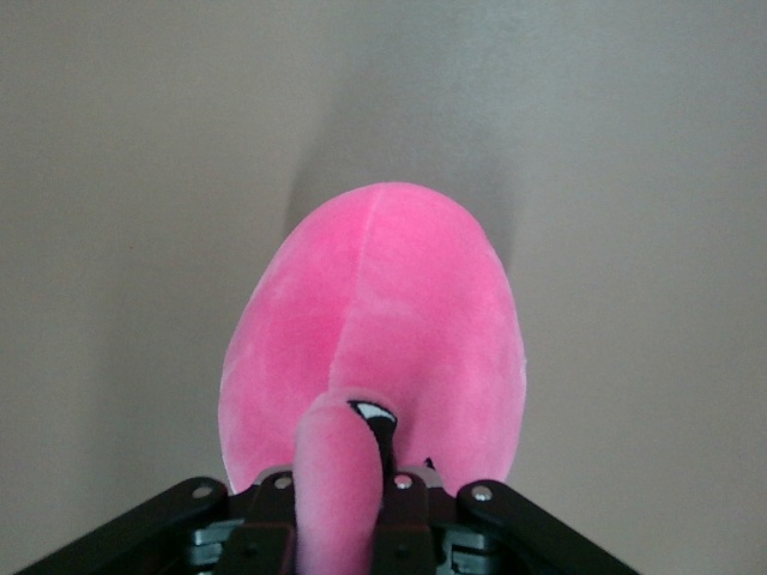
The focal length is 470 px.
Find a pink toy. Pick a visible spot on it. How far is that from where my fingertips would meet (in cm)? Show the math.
Where the fingertips would meet: at (357, 468), depth: about 16.4 cm
Pink toy: at (379, 318), depth: about 17.0 cm
Forward = object depth - fingertip depth = 17.0 - 16.4 = 0.6 cm
Right of the fingertips: about 0.8 cm
Down from the fingertips: about -5.3 cm
Distance = sqrt(forward^2 + right^2 + down^2) = sqrt(0.6^2 + 0.8^2 + (-5.3)^2) = 5.4 cm
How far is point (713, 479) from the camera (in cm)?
33.9
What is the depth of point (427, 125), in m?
0.297
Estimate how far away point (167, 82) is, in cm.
30.1
